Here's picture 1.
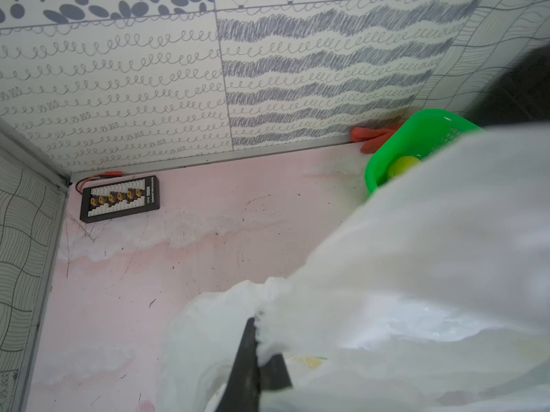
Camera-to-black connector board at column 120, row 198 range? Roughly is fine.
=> 44 cm
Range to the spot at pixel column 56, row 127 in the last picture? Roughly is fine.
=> 39 cm
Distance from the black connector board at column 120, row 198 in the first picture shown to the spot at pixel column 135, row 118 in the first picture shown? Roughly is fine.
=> 15 cm
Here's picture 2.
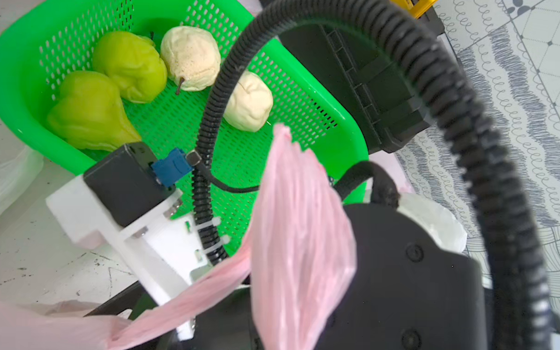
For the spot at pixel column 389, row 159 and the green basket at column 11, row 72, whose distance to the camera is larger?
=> the spot at pixel column 389, row 159
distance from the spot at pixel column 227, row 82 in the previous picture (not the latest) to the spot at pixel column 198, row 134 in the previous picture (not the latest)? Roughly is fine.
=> 13 cm
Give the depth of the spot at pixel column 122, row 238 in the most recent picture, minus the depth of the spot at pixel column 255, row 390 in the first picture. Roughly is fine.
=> 8 cm
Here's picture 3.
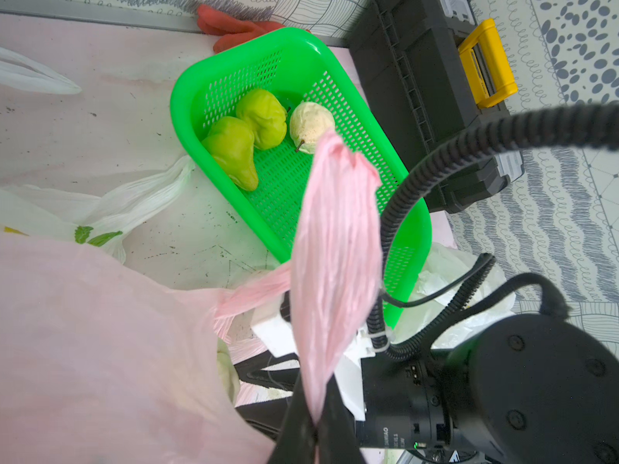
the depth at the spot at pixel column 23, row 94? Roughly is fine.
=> 26 cm
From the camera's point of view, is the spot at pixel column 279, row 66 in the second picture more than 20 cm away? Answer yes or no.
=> yes
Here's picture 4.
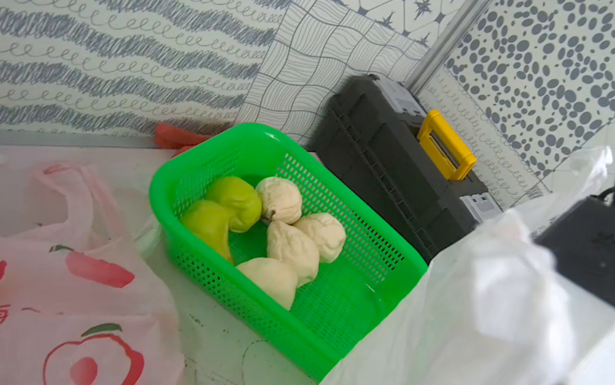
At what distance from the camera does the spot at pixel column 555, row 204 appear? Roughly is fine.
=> 9 cm
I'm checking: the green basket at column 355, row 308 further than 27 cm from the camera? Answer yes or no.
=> yes
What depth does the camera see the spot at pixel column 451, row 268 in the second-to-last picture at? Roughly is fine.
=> 40 cm
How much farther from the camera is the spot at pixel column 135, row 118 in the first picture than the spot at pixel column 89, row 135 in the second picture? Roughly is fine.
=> 11 cm
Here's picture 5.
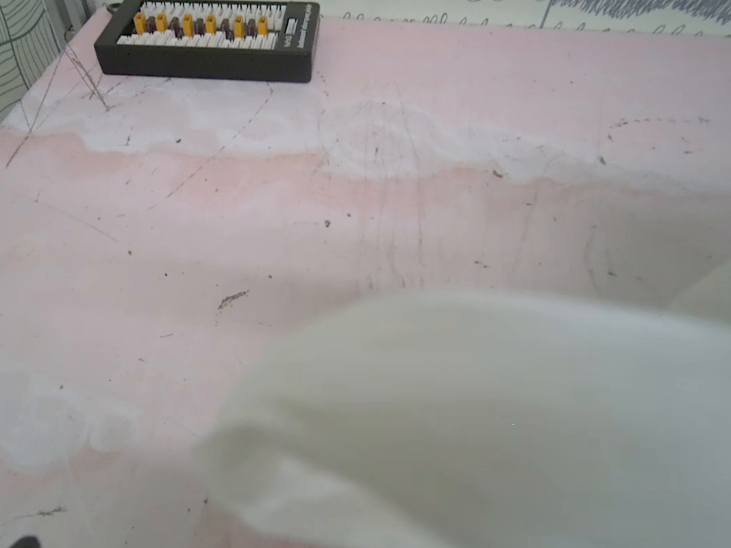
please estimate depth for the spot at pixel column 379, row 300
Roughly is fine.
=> 20 cm
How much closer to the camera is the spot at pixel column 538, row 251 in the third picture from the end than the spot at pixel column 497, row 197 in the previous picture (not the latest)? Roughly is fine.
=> 15 cm
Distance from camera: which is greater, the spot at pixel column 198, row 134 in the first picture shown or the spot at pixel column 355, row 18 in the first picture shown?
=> the spot at pixel column 198, row 134 in the first picture shown
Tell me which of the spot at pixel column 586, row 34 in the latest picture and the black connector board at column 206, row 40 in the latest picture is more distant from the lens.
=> the spot at pixel column 586, row 34 in the latest picture
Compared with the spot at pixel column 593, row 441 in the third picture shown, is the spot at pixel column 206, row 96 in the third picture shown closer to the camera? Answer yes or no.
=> no
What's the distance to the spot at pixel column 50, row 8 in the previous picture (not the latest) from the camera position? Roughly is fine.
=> 44 cm
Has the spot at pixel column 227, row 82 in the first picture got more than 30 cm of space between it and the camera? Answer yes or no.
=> yes
